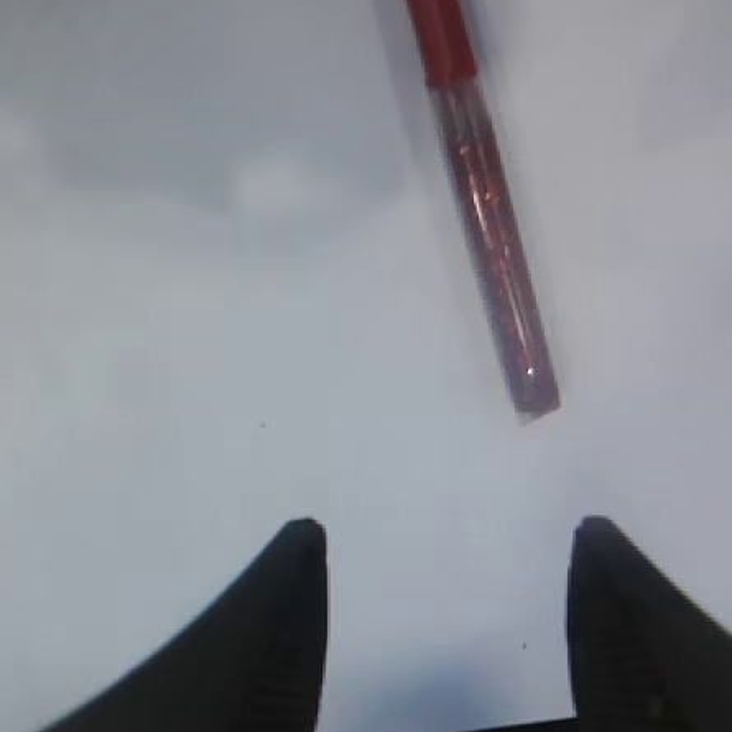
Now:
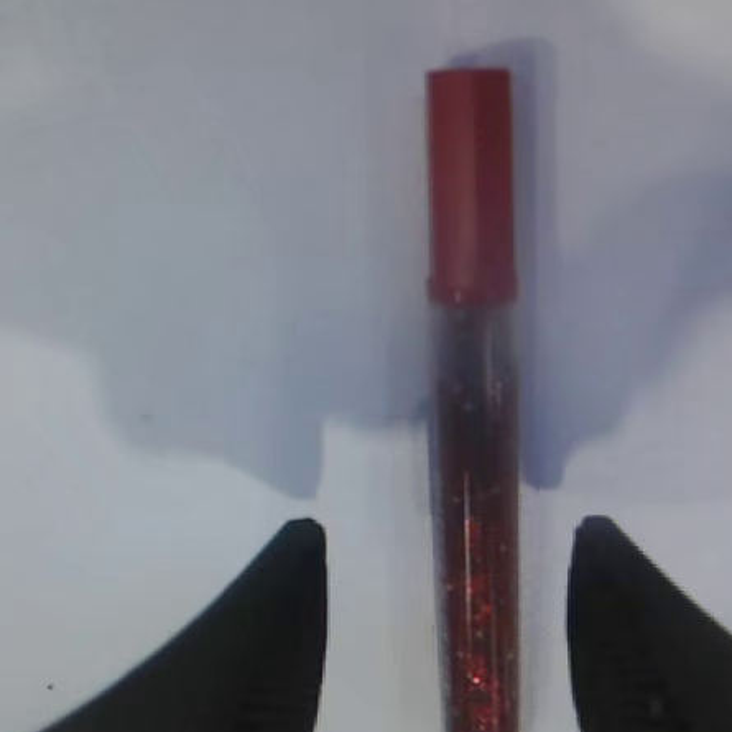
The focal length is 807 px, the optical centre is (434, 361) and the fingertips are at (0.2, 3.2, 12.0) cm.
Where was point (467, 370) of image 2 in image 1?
[461, 126]
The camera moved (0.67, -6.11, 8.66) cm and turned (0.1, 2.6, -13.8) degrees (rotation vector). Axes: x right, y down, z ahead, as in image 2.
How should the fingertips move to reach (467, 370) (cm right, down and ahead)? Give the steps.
In image 1: (461, 126)
Lens distortion: small
Corrected for the turn = (461, 126) rotated by (-0.1, -2.6, 13.8) degrees = (480, 137)
Disparity in y = 137 - 370 = -233 px
Pixels from centre = 137 - 361 = -224 px
Depth = (focal length × move down - pixels from centre × move ahead) / disparity = (807 × (-6.11) - (-224) × 8.66) / (-233) = (-4930.77 - (-1939.84)) / (-233) = -2990.93 / (-233) = 12.8 cm
Right of the camera = (x - centre x) × depth / focal length = (467 - 434) × 12.8 / 807 = 0.5 cm
Down from the camera = (y - centre y) × depth / focal length = (370 - 361) × 12.8 / 807 = 0.1 cm
From the fingertips = (right, down, depth) - fingertips = (0.5, 0.1, 12.8) - (0.2, 3.2, 12.0) = (0.3, -3.1, 0.8) cm
Would the fingertips close on that exact spot? no
